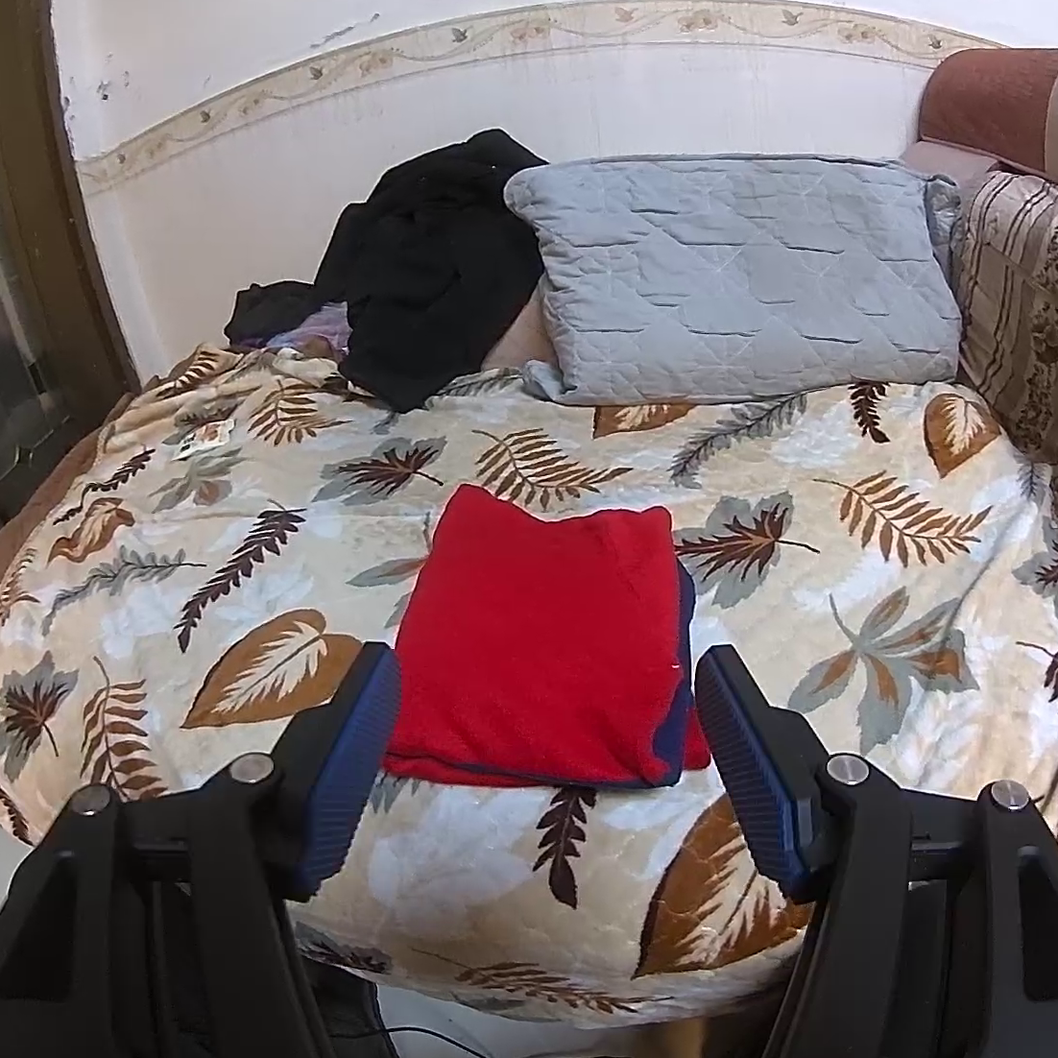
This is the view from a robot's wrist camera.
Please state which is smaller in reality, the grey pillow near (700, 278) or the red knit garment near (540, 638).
the red knit garment
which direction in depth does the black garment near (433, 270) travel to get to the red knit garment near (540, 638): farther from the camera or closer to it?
closer
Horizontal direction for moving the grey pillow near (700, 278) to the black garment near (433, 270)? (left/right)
left
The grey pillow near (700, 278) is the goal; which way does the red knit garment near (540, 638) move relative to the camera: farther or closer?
farther
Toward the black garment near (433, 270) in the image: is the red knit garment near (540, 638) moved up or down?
up
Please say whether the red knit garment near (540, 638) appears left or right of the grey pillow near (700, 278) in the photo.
left
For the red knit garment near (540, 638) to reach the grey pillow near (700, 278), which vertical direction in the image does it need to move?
up
